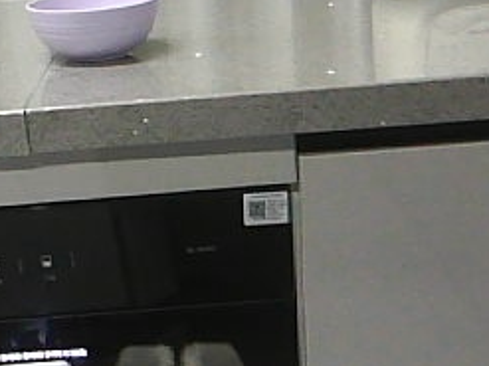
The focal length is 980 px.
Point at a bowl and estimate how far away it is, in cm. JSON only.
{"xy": [90, 24], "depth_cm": 94.1}
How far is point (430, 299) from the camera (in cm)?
88.6
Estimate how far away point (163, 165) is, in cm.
83.8
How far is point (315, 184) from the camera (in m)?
0.84
